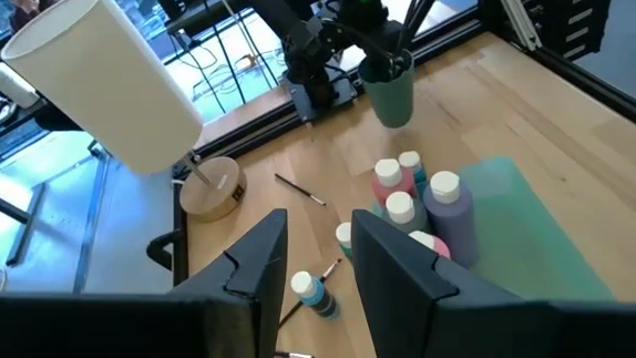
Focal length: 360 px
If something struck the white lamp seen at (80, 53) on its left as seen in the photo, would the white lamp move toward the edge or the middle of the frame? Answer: the middle
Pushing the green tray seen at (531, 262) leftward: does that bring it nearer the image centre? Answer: yes
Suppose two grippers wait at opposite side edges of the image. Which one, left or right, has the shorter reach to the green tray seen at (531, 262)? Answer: right
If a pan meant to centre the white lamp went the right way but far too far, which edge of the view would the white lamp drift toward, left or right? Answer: right
